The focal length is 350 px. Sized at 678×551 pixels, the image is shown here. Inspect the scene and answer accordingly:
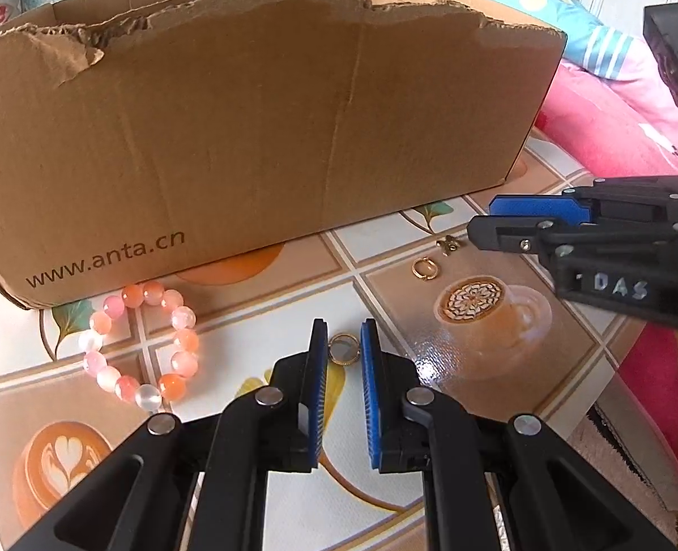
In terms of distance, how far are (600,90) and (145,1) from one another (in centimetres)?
60.0

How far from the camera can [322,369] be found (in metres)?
0.095

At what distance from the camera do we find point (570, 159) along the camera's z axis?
24.2 centimetres

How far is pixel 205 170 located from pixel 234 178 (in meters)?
0.012

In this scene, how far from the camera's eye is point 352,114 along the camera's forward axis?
118 mm

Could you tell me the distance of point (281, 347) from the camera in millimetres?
129

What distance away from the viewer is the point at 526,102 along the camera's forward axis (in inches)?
6.08

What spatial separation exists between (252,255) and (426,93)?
4.06 inches

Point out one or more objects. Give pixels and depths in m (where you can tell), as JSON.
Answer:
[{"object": "cardboard box", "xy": [241, 123], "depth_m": 0.102}, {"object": "small gold ring", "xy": [344, 350]}, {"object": "bead bracelet", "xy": [141, 344]}, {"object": "desk", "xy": [286, 508], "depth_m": 0.093}]

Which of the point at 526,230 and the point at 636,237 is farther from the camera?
the point at 526,230

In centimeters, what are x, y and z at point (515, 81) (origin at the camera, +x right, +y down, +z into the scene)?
(8.9, -9.6, 13.8)

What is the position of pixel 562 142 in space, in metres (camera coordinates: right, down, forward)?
(0.220, -0.126, 0.273)

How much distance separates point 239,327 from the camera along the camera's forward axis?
13.2cm

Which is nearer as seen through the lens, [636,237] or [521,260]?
[636,237]

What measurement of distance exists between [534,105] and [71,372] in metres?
0.265

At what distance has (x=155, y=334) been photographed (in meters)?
0.124

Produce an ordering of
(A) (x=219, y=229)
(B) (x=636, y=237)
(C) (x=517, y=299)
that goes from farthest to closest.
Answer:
(C) (x=517, y=299) > (A) (x=219, y=229) > (B) (x=636, y=237)

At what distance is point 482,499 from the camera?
0.050m
